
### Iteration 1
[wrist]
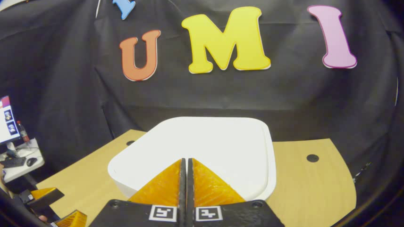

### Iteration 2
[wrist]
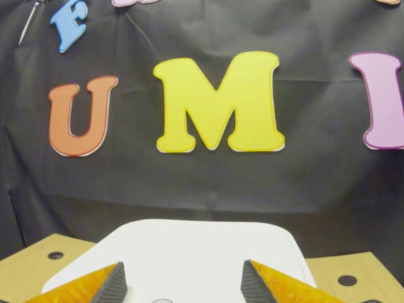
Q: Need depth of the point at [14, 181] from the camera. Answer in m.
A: 0.822 meters
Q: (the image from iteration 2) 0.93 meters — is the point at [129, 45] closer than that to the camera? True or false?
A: true
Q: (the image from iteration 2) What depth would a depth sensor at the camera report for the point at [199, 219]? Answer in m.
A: 0.666 meters
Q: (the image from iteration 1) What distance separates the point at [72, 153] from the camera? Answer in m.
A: 0.775 meters
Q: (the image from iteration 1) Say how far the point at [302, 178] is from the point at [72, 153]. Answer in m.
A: 1.361 meters
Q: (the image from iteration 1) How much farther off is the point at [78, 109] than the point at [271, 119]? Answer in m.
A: 0.219 meters
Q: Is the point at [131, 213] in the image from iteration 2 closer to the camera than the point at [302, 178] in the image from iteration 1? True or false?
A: false
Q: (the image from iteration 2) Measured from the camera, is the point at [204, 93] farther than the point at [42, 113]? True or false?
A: false
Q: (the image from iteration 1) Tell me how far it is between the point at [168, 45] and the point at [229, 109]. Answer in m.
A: 0.468 meters
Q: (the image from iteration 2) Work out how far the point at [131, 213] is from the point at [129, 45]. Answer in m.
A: 0.642 meters
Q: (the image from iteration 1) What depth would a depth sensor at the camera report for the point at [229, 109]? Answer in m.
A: 0.672 meters
